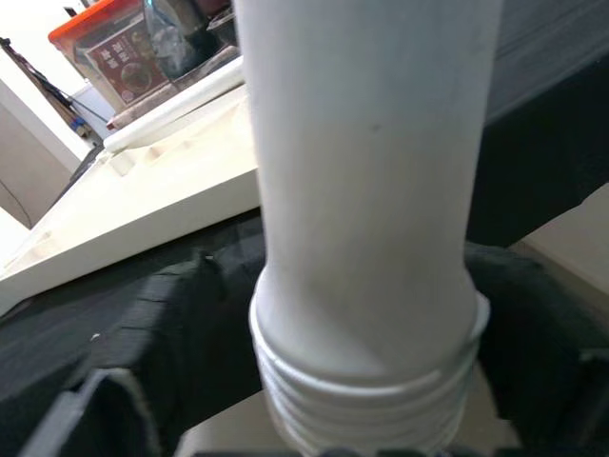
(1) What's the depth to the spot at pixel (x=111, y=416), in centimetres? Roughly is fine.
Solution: Somewhere near 6 centimetres.
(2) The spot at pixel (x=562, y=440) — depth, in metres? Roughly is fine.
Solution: Close to 0.06 metres.
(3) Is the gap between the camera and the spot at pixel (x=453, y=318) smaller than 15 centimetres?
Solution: yep
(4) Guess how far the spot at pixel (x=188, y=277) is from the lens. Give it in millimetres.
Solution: 87 millimetres.
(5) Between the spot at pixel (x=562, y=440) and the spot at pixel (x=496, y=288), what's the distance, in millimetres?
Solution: Around 26 millimetres.
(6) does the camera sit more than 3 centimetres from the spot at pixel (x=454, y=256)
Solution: yep
